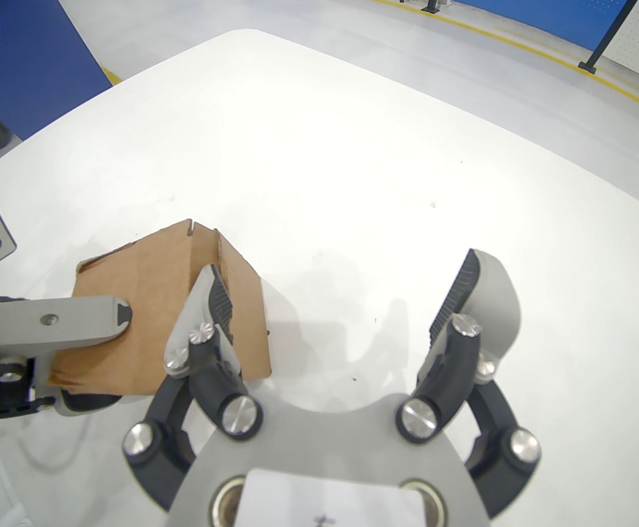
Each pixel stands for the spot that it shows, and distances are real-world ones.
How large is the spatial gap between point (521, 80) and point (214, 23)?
266.8cm

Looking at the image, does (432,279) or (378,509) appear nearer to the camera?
(378,509)

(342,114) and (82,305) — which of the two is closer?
(82,305)

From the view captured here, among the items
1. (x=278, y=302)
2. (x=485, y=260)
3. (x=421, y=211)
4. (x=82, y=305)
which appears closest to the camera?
(x=485, y=260)

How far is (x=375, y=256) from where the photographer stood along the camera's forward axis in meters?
0.229

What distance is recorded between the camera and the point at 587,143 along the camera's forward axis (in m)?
1.268

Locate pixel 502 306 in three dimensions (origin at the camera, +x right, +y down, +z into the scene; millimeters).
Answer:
(59, 14, 75)

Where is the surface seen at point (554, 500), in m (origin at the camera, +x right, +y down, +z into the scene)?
(0.159, 0.164, 0.145)

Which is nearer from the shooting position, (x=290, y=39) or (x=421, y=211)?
(x=421, y=211)

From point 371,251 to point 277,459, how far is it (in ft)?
0.642

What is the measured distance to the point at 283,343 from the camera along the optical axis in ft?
0.646

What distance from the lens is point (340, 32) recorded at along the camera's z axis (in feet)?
6.270

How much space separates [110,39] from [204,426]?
3.435 meters

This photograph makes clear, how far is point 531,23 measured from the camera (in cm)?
174.5

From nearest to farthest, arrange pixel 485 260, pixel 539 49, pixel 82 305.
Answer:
pixel 485 260 < pixel 82 305 < pixel 539 49

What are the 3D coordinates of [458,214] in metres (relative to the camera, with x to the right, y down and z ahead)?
(0.149, -0.053, 0.248)

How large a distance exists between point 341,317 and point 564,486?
7.66 inches

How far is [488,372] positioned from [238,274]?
0.134m

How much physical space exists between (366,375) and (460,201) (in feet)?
0.673

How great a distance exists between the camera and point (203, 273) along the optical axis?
0.108 metres

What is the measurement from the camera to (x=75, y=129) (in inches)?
12.50

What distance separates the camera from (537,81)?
5.073 ft

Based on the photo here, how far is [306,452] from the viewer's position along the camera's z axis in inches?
2.15
